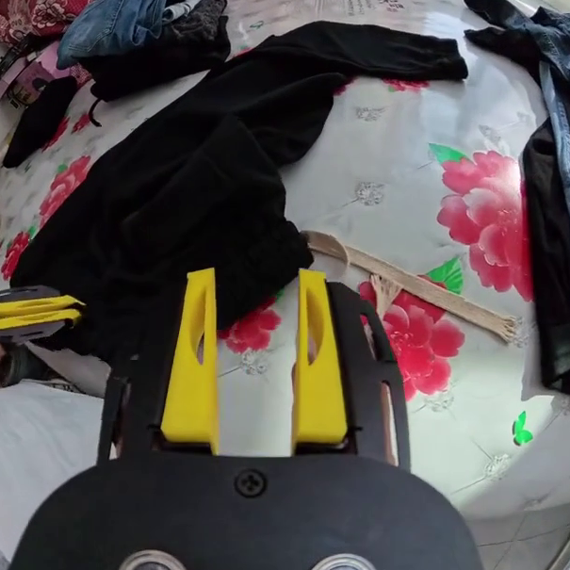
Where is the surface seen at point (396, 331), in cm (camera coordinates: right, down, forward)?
(13.5, 5.5, 30.6)

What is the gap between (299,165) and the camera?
0.39 m

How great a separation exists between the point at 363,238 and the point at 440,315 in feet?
0.45

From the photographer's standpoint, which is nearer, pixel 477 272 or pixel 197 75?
pixel 477 272

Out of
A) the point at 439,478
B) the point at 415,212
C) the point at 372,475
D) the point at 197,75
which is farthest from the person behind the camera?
the point at 197,75

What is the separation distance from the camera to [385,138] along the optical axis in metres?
0.38

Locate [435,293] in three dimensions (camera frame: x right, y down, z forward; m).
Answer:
(0.190, 0.011, 0.306)

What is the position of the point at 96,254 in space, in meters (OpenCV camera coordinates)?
(-0.313, -0.050, 0.364)

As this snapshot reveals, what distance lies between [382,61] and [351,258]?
45.2 centimetres

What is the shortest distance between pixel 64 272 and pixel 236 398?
0.37 metres

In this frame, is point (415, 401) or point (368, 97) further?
point (368, 97)

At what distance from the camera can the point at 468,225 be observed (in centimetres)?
31.9

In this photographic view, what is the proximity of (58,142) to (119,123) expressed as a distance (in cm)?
32.5

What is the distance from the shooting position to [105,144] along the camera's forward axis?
20.02 inches

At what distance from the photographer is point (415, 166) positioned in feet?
1.17

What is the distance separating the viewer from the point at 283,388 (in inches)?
12.27

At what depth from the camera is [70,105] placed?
65.7 centimetres

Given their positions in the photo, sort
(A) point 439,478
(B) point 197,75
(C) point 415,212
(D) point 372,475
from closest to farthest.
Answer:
(D) point 372,475
(A) point 439,478
(C) point 415,212
(B) point 197,75

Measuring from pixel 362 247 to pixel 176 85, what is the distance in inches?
24.55

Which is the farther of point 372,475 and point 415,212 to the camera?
point 415,212

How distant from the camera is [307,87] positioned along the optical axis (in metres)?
0.39

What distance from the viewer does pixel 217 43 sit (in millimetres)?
495

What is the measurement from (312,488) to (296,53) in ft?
2.01
